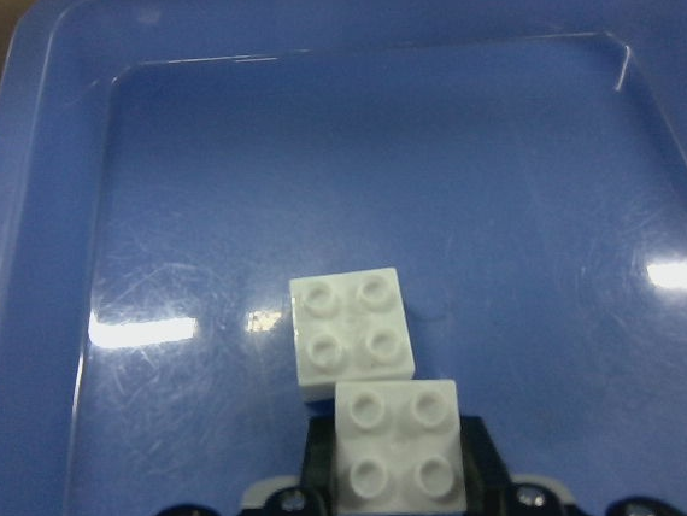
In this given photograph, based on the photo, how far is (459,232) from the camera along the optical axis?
19.3cm

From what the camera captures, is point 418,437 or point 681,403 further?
point 681,403

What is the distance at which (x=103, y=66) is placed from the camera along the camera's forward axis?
0.220m

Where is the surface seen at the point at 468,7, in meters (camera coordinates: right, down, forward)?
(0.051, -0.102, 0.225)

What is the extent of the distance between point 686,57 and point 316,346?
0.596 ft

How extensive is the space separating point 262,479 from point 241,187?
0.324 feet

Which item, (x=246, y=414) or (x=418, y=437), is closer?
(x=418, y=437)

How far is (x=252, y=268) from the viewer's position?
7.37 inches

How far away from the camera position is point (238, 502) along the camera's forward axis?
15.4 cm

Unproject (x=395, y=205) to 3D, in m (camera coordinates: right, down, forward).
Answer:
(0.019, -0.019, 0.198)

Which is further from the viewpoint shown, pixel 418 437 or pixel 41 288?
pixel 41 288

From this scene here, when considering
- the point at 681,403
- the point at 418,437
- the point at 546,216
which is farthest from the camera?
the point at 546,216

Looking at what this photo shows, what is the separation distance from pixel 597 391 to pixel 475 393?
0.122 feet

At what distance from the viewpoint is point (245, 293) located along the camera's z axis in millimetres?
183

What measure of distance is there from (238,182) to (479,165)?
89 mm

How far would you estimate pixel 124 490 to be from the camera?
6.15 inches

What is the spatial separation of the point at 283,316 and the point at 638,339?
0.113 meters

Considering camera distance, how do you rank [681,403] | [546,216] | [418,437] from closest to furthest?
1. [418,437]
2. [681,403]
3. [546,216]

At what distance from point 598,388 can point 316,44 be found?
16.8 cm

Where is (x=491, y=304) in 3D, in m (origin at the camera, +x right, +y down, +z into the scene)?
(0.048, 0.015, 0.180)

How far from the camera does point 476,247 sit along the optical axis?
19.0cm

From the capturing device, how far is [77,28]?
0.681 ft

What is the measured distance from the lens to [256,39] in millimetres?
226
